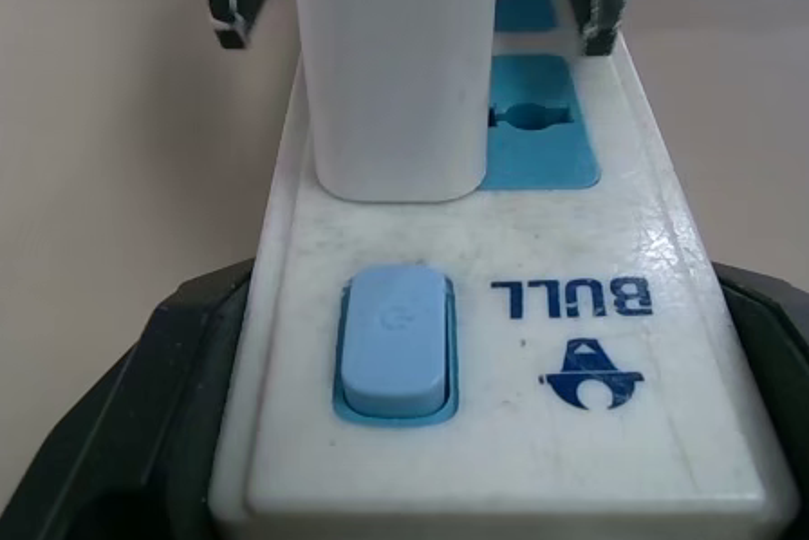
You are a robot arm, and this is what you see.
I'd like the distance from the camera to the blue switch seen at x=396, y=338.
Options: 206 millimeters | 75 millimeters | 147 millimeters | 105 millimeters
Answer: 75 millimeters
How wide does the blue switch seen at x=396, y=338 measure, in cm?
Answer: 1.2 centimeters
